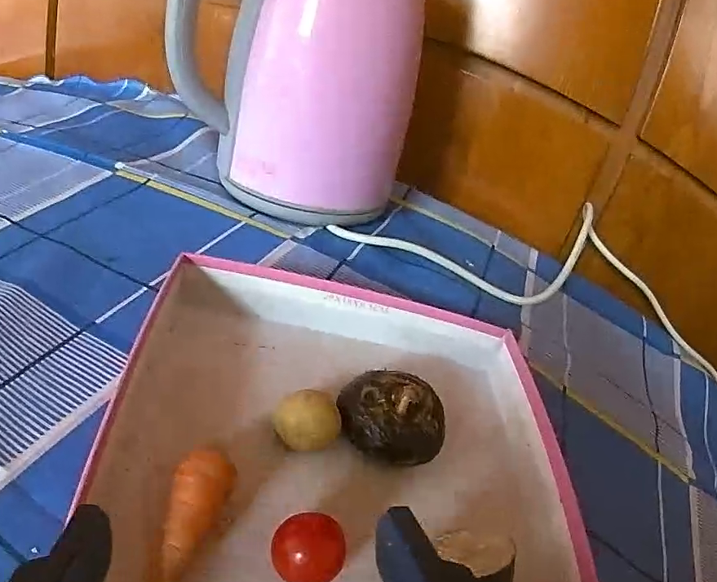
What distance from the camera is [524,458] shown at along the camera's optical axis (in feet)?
0.75

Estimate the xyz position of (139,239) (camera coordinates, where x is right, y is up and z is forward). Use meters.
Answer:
(-0.139, 0.037, 0.302)

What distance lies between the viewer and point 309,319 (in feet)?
0.86

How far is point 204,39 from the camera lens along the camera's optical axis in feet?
1.77

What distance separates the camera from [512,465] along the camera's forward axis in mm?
231

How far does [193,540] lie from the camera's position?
0.14 meters

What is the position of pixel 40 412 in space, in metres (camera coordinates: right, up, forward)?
(-0.129, -0.047, 0.171)

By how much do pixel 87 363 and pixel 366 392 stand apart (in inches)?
5.00

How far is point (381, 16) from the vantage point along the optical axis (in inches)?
12.29

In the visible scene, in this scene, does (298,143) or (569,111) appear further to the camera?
(569,111)

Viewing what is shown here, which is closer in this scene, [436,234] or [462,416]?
[462,416]

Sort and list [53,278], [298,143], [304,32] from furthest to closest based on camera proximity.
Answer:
[298,143], [304,32], [53,278]

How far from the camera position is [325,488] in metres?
0.19

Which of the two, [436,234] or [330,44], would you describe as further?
[436,234]

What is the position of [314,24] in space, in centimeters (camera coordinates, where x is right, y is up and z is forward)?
(-1.9, 18.1, 30.5)

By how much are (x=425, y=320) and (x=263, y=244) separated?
127 mm

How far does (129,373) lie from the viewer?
16.9 cm

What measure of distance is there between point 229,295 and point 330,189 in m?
0.15

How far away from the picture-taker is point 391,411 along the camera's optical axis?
7.97 inches

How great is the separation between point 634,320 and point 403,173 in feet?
0.93

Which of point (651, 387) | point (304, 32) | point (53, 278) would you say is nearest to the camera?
point (53, 278)

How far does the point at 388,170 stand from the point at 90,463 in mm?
323
